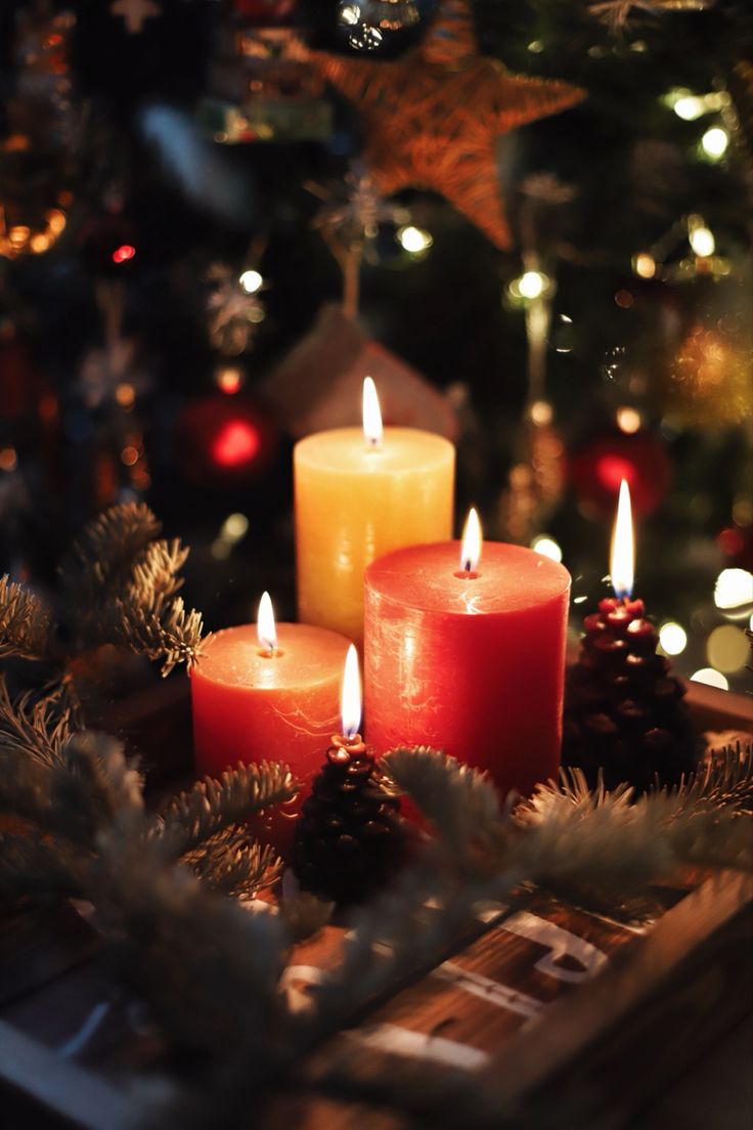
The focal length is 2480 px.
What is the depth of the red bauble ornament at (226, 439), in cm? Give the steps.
Edges: (177, 439), (277, 439)
Physical span ≈ 4.6 cm
Apparent span = 277 − 177 = 100 px
Depth = focal length × physical span / apparent span = 2480 × 4.6 / 100 = 114.1 cm
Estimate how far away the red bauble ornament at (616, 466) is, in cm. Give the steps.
Edges: (570, 472), (669, 472)
Physical span ≈ 4.7 cm
Apparent span = 669 − 570 = 99 px
Depth = focal length × physical span / apparent span = 2480 × 4.7 / 99 = 117.7 cm
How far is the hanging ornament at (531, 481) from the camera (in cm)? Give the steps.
Edges: (549, 404), (510, 541)
Physical span ≈ 7.1 cm
Apparent span = √((549 − 510)² + (541 − 404)²) = 142 px
Depth = focal length × physical span / apparent span = 2480 × 7.1 / 142 = 124.0 cm
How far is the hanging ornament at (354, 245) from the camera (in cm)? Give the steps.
Edges: (309, 182), (356, 317)
Physical span ≈ 6.5 cm
Apparent span = √((356 − 309)² + (317 − 182)²) = 143 px
Depth = focal length × physical span / apparent span = 2480 × 6.5 / 143 = 112.7 cm
